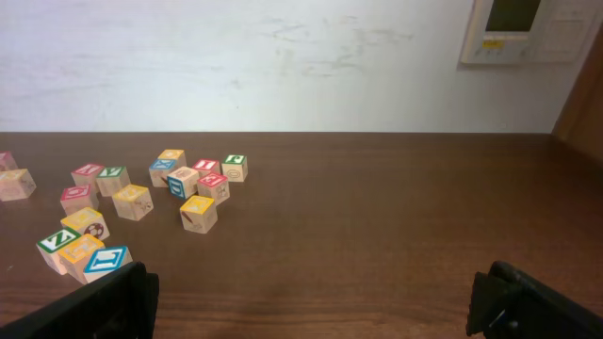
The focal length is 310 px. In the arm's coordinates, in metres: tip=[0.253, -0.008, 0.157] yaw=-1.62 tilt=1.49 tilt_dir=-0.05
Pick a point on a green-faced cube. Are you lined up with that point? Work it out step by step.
Green-faced cube: pixel (55, 241)
Where the gripper would land if lowered vertically: below the picture
Gap right in the picture ~ -0.242 m
Gap up in the picture ~ 0.159 m
Picture right, in the arm's axes = (cos(yaw), sin(yaw)) = (cos(-1.62), sin(-1.62)) = (-0.049, -0.999)
Picture up, in the arm's axes = (-sin(yaw), cos(yaw)) = (0.999, -0.049)
Move = gap right * picture right + gap up * picture up = -0.242 * (-0.049, -0.999) + 0.159 * (0.999, -0.049) = (0.171, 0.234) m
Target = tip + move = (0.253, -0.008) + (0.171, 0.234) = (0.424, 0.226) m
Distance to move = sqrt(0.171**2 + 0.234**2) = 0.290 m
Lined up (within 0.02 m)? 0.290 >= 0.02, so no
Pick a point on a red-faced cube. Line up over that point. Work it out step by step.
Red-faced cube: pixel (78, 198)
Where the gripper would land if lowered vertically: below the picture
Gap right in the picture ~ -0.267 m
Gap up in the picture ~ 0.234 m
Picture right, in the arm's axes = (cos(yaw), sin(yaw)) = (cos(-1.62), sin(-1.62)) = (-0.049, -0.999)
Picture up, in the arm's axes = (-sin(yaw), cos(yaw)) = (0.999, -0.049)
Move = gap right * picture right + gap up * picture up = -0.267 * (-0.049, -0.999) + 0.234 * (0.999, -0.049) = (0.247, 0.255) m
Target = tip + move = (0.253, -0.008) + (0.247, 0.255) = (0.500, 0.247) m
Distance to move = sqrt(0.247**2 + 0.255**2) = 0.355 m
Lined up before moving (within 0.02 m)? 0.355 >= 0.02, so no
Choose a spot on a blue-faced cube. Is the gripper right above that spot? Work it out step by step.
Blue-faced cube: pixel (109, 258)
Where the gripper would land if lowered vertically: below the picture
Gap right in the picture ~ -0.177 m
Gap up in the picture ~ 0.138 m
Picture right, in the arm's axes = (cos(yaw), sin(yaw)) = (cos(-1.62), sin(-1.62)) = (-0.049, -0.999)
Picture up, in the arm's axes = (-sin(yaw), cos(yaw)) = (0.999, -0.049)
Move = gap right * picture right + gap up * picture up = -0.177 * (-0.049, -0.999) + 0.138 * (0.999, -0.049) = (0.147, 0.170) m
Target = tip + move = (0.253, -0.008) + (0.147, 0.170) = (0.400, 0.162) m
Distance to move = sqrt(0.147**2 + 0.170**2) = 0.225 m
Lined up (within 0.02 m)? 0.225 >= 0.02, so no
